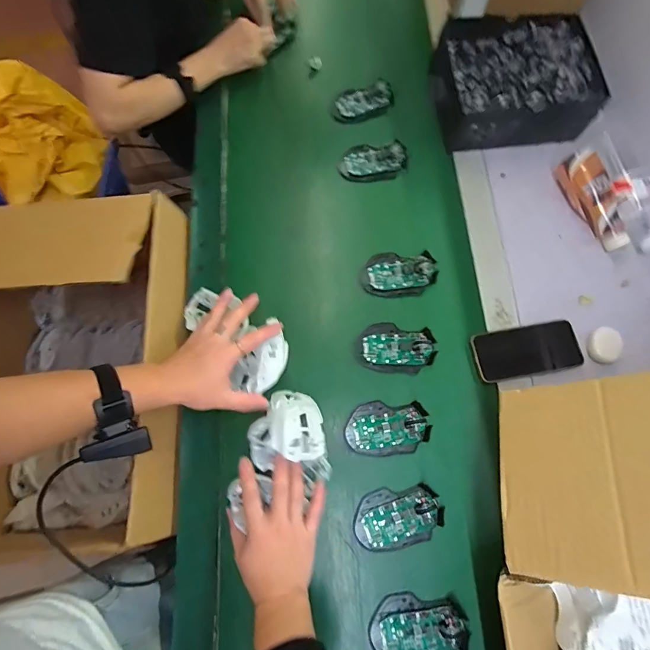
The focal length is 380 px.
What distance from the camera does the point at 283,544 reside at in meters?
0.429

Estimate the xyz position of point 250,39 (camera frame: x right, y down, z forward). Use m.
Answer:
(-0.125, -0.476, 0.664)

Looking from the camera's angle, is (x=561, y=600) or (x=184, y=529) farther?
(x=184, y=529)

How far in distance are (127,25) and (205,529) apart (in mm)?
902

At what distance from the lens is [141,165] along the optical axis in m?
1.020

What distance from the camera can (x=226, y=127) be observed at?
0.704 meters

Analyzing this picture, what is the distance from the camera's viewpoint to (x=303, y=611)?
398mm

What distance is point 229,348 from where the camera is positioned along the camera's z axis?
0.482m

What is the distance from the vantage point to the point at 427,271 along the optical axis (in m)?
0.579

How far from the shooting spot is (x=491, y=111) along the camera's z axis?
60.0 centimetres

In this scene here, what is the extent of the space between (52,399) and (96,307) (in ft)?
1.465

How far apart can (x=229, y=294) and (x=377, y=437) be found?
0.288m

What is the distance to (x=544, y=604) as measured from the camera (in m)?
0.375

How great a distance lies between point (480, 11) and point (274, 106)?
0.374 meters

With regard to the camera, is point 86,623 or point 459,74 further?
point 459,74

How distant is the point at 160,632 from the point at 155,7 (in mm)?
1014

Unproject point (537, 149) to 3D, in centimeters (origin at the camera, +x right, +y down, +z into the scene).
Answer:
(36.1, -29.6, 65.8)

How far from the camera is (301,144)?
708 mm

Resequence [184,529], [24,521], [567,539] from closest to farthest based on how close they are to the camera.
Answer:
[567,539], [184,529], [24,521]

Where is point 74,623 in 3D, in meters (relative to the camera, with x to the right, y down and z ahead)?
(-0.272, 0.325, 0.404)

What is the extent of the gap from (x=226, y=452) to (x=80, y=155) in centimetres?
117.8

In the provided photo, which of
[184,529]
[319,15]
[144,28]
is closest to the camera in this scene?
[184,529]

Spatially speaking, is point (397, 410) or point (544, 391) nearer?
point (544, 391)
